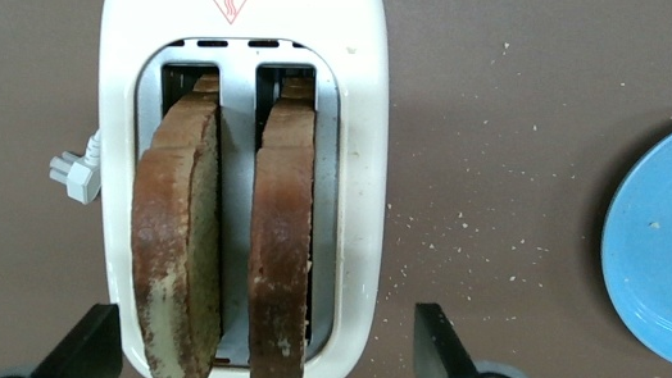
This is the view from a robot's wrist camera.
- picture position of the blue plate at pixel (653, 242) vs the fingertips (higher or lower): higher
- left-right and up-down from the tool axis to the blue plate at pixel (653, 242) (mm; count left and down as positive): -270, 41
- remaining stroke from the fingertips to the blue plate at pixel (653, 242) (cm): 20
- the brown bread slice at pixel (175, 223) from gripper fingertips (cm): 4
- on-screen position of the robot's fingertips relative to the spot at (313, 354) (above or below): above
